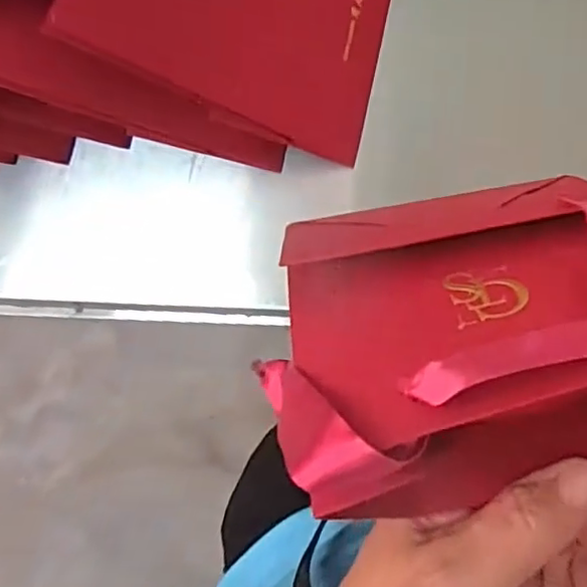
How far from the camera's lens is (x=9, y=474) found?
1168 millimetres

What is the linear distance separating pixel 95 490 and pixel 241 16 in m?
1.091

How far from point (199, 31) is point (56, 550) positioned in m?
1.124

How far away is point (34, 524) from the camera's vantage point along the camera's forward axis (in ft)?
3.840

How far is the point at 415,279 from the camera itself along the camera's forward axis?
21.5 centimetres

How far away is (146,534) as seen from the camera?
1.253m

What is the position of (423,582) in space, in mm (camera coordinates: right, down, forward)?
(39, 80, 185)

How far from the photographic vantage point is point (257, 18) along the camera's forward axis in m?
0.253

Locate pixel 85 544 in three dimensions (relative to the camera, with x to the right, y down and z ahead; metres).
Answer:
(-0.334, 0.410, 1.201)

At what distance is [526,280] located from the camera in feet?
0.663

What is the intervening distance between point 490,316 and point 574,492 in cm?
5.7

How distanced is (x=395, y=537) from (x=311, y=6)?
218 millimetres

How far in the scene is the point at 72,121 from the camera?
27.6 centimetres

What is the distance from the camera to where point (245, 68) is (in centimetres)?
25.7

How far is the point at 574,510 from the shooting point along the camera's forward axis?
177 mm

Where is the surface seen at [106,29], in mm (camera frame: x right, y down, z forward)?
(-67, -99, 224)
